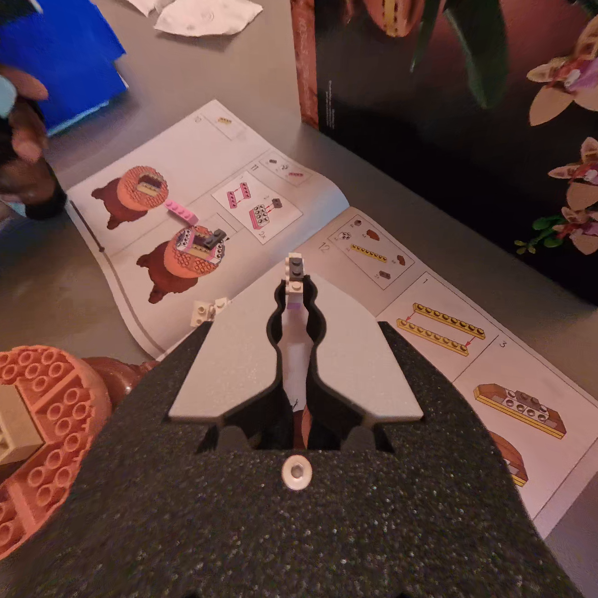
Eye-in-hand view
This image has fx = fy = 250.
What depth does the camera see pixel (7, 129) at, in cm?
Approx. 16.2 cm.
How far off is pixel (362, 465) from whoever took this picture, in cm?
Approx. 5.0 cm.
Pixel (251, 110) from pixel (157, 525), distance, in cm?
Approx. 30.4 cm.
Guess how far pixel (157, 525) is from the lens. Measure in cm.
Approx. 4.3 cm.
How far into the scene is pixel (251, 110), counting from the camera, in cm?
Approx. 24.7 cm.
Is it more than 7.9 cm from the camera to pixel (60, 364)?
Yep.
